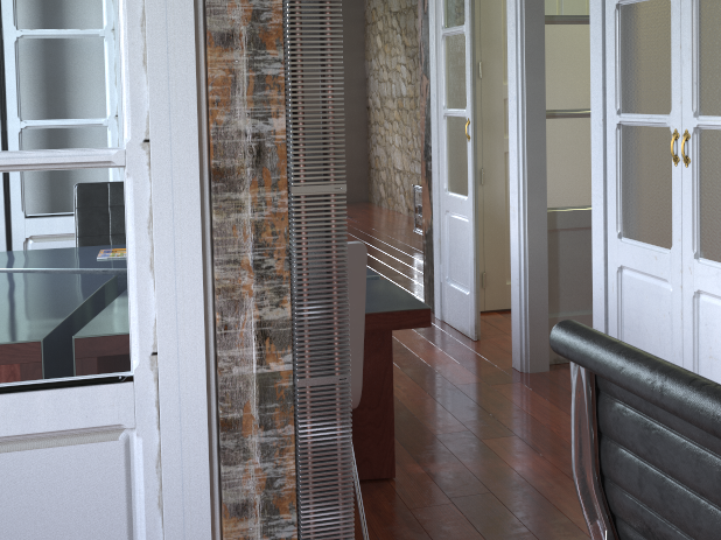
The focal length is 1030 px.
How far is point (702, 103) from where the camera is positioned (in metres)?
3.17

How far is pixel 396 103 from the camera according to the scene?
35.3ft

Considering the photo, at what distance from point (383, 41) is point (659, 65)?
7.95m

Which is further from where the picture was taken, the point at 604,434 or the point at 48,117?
the point at 48,117

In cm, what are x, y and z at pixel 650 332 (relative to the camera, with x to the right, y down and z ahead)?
(101, 22, 361)

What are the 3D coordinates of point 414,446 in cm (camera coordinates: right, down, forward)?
(20, 63, 383)

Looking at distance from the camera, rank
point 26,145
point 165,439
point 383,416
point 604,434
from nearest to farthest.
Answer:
point 604,434, point 26,145, point 165,439, point 383,416

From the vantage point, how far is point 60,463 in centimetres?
212

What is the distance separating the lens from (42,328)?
2066mm

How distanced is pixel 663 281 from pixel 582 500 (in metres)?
2.45

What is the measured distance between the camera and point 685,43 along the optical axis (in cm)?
320

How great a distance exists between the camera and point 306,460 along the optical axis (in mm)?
2178

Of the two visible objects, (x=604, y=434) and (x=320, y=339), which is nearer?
(x=604, y=434)

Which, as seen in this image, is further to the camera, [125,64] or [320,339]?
[320,339]

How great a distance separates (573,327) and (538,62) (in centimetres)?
356

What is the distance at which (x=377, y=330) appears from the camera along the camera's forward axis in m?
2.97

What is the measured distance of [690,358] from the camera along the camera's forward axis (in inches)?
132

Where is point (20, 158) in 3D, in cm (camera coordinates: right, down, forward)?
(-65, -22, 199)

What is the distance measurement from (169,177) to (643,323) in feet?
7.03

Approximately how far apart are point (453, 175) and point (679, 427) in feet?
15.0

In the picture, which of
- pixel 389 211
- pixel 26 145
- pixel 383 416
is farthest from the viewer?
pixel 389 211

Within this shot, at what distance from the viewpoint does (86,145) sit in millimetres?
2029

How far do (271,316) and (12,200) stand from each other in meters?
0.55
